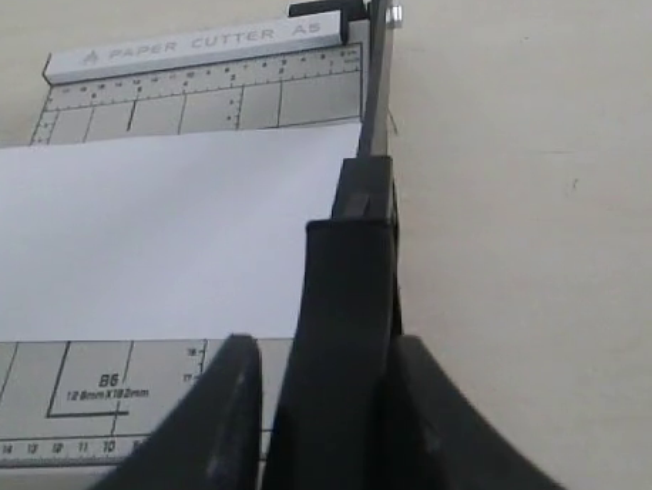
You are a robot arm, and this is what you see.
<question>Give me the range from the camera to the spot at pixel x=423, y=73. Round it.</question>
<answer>Approximately 15 inches.</answer>
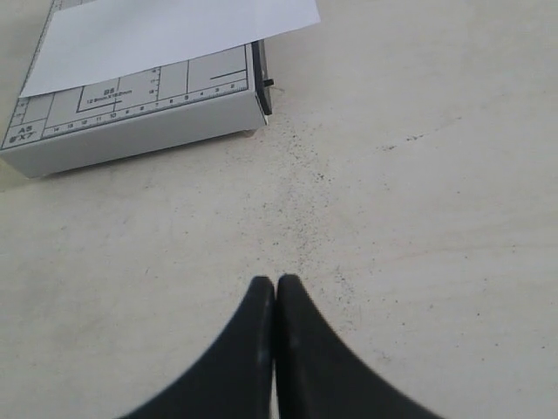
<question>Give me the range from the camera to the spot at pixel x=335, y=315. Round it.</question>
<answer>Approximately 8 inches.</answer>
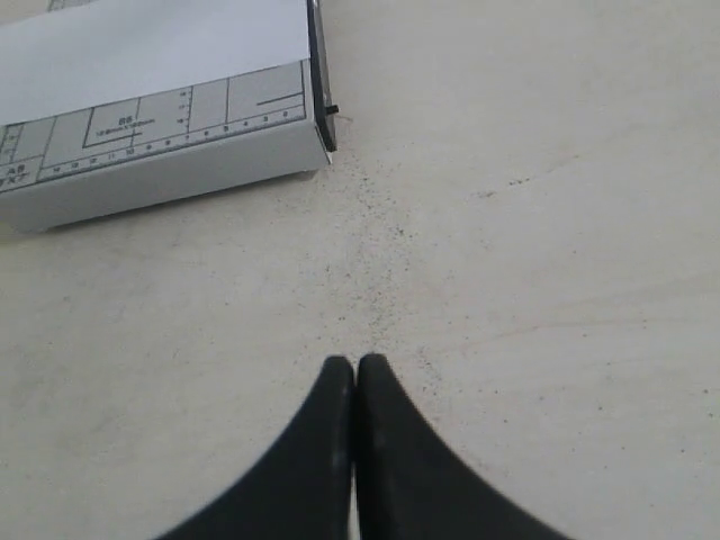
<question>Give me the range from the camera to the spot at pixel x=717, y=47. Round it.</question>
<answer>Approximately 11 inches.</answer>
